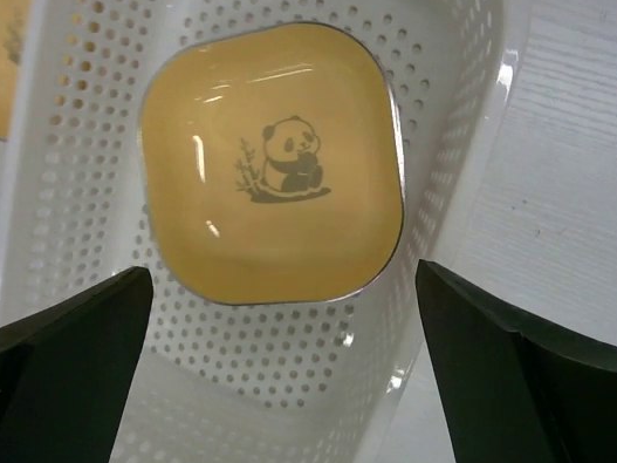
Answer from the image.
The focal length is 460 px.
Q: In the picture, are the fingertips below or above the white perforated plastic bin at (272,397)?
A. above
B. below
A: A
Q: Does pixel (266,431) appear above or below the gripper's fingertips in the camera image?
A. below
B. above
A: A
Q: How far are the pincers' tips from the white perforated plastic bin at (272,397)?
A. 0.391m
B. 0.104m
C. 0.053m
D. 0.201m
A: D
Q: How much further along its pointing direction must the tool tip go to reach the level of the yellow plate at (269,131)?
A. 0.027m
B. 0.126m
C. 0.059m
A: B
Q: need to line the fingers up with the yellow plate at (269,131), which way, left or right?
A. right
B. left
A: B
